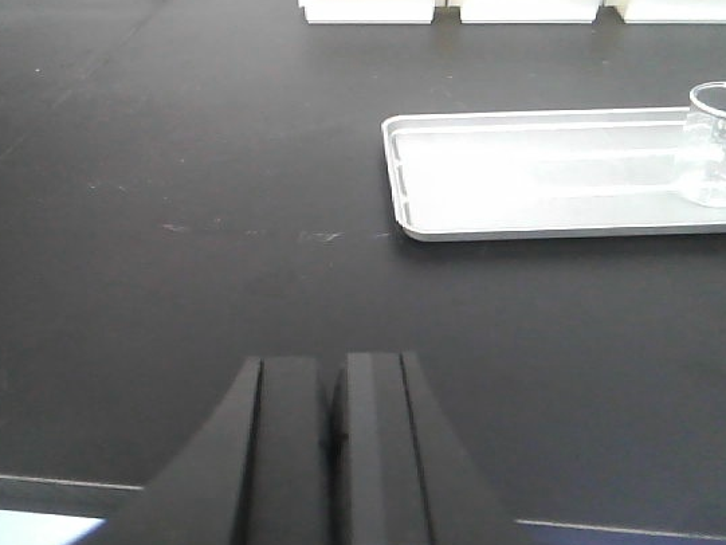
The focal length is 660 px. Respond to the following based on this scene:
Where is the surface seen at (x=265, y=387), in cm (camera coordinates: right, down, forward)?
(-1.5, 1.8, 10.5)

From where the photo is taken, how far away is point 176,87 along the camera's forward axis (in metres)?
0.552

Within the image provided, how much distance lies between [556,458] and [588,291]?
10.5 centimetres

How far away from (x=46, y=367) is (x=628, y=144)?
385mm

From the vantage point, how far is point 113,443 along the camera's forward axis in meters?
0.271

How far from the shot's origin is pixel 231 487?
0.078 meters

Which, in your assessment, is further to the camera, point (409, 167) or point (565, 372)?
point (409, 167)

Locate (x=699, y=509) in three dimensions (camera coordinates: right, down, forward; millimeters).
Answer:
(121, 85, 252)

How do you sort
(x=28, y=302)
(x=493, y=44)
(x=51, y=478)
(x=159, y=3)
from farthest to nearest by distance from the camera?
(x=159, y=3)
(x=493, y=44)
(x=28, y=302)
(x=51, y=478)

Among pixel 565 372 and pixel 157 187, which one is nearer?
pixel 565 372

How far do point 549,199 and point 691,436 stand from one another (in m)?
0.170

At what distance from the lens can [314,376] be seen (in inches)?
4.26

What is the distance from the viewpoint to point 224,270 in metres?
0.356

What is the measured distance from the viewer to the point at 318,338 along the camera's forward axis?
0.317 metres

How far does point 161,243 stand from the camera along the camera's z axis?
37.6cm

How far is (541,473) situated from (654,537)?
0.137 feet

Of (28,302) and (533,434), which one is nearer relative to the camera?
(533,434)

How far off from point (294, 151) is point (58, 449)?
260 mm

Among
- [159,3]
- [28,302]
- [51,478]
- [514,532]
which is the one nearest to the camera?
[514,532]

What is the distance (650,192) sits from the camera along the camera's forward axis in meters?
0.411

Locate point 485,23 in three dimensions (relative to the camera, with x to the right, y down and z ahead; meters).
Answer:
(0.124, -0.252, 0.667)

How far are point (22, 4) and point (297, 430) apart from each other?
84.3 cm

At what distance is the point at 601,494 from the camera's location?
0.256 meters
